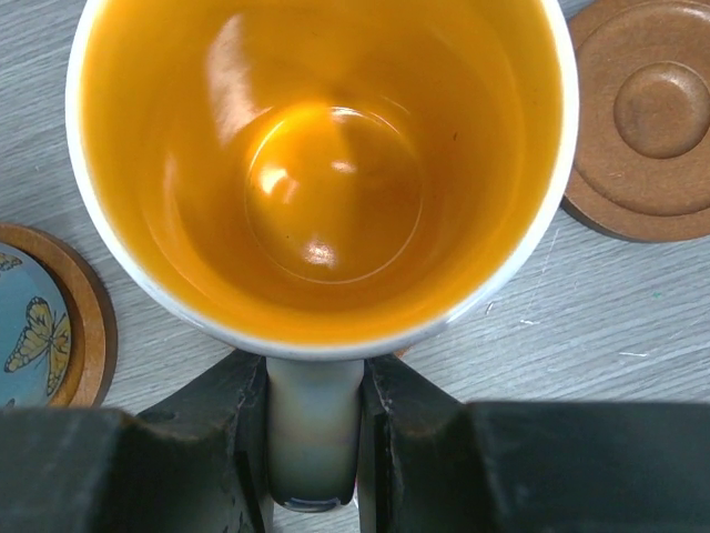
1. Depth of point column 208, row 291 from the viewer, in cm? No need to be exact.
9 centimeters
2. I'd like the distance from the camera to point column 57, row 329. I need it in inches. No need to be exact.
7 inches
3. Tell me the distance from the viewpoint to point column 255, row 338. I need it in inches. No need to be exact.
3 inches
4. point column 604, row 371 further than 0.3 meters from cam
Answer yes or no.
No
